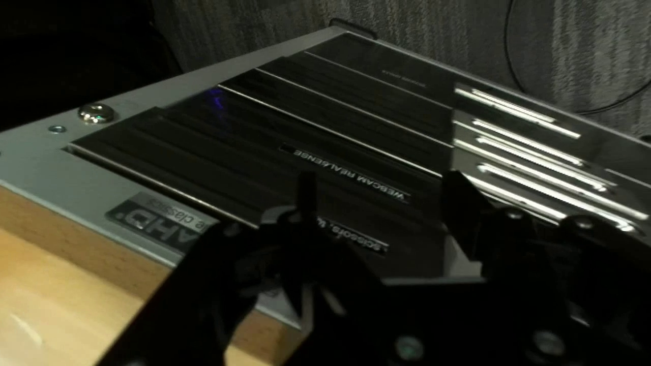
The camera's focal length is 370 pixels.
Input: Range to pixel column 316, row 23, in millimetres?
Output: 1060
